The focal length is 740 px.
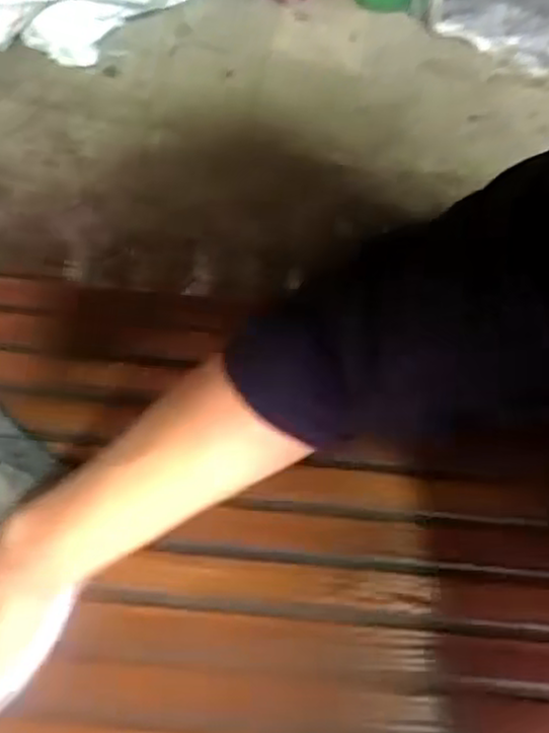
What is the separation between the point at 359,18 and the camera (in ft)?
2.476

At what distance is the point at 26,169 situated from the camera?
2.041 ft

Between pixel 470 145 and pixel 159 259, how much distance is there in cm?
32.1

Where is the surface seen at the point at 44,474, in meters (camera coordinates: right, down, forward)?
(-0.146, 0.067, 0.473)

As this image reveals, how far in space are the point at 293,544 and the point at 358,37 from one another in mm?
532

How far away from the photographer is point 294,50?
0.737 meters

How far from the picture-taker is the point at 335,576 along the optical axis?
1.552ft

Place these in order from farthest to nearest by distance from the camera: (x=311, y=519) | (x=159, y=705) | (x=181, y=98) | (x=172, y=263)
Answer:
(x=181, y=98) → (x=172, y=263) → (x=311, y=519) → (x=159, y=705)

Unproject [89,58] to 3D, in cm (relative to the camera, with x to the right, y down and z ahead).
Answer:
(-17.9, -29.7, 68.4)

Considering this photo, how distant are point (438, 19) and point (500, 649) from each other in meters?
0.610

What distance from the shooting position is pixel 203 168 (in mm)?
635

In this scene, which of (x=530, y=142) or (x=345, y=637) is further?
(x=530, y=142)

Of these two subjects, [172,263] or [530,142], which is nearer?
[172,263]

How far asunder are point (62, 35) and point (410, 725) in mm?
654

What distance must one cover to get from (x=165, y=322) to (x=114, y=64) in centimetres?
31.0

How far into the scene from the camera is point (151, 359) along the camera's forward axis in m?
0.530

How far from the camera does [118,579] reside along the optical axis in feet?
1.493

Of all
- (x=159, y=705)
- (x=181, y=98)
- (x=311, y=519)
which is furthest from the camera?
(x=181, y=98)

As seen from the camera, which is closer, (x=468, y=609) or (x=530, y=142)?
(x=468, y=609)

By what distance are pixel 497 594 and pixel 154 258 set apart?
0.348 metres

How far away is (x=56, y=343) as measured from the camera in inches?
20.83

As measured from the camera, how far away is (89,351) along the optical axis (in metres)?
0.527

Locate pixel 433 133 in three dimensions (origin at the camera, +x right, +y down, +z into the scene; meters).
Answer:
(0.153, -0.225, 0.692)
